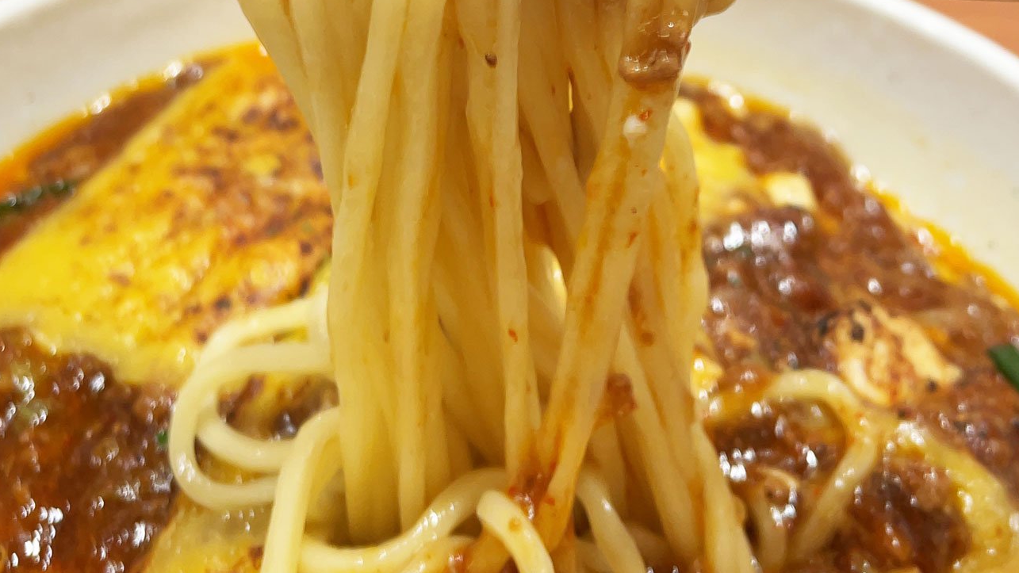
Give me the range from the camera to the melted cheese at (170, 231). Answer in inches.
Approx. 9.0 in.
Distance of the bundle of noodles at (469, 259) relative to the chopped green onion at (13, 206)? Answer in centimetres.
Approx. 10.1 cm.
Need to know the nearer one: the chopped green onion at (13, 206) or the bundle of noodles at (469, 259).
The bundle of noodles.
